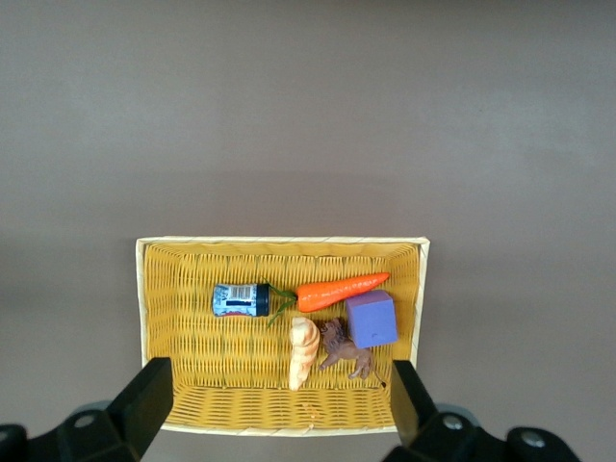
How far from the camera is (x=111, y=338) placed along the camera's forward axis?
0.566 m

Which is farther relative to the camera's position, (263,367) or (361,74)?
(263,367)

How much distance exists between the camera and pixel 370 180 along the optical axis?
54.6 centimetres

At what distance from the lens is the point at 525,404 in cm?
61.2

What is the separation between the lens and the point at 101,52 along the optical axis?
1.648ft

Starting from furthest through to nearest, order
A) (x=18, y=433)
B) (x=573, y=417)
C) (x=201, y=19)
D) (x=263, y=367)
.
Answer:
(x=573, y=417) > (x=263, y=367) > (x=201, y=19) > (x=18, y=433)

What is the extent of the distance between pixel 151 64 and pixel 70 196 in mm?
220

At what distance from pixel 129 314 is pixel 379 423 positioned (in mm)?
406

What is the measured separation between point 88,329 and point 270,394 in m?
0.296

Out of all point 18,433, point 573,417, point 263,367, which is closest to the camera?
point 18,433

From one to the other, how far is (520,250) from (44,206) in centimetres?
71.1

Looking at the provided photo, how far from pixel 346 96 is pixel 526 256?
36.9cm

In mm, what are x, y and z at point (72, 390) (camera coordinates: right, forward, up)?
(-371, 576, -247)

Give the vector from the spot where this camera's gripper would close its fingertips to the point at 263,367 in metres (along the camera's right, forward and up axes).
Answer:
(-0.063, 0.417, -0.151)

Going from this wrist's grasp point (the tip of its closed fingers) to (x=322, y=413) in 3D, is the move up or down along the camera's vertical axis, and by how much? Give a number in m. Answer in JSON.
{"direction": "down", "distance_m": 0.210}

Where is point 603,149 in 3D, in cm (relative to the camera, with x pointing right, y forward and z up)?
(43.9, 55.4, 12.4)

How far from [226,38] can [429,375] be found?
0.592 m

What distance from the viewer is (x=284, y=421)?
1.779 feet

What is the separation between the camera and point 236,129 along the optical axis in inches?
20.73

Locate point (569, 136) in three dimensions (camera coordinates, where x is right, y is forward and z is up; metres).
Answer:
(0.385, 0.548, 0.143)

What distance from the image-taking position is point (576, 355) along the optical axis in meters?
0.602

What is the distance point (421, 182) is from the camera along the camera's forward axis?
550mm

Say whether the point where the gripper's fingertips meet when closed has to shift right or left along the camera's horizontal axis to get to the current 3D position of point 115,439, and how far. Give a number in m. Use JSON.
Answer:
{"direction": "left", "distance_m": 0.041}

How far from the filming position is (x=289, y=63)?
51.6 cm

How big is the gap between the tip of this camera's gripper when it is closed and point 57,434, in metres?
0.086

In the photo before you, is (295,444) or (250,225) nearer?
(250,225)

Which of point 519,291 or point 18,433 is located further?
point 519,291
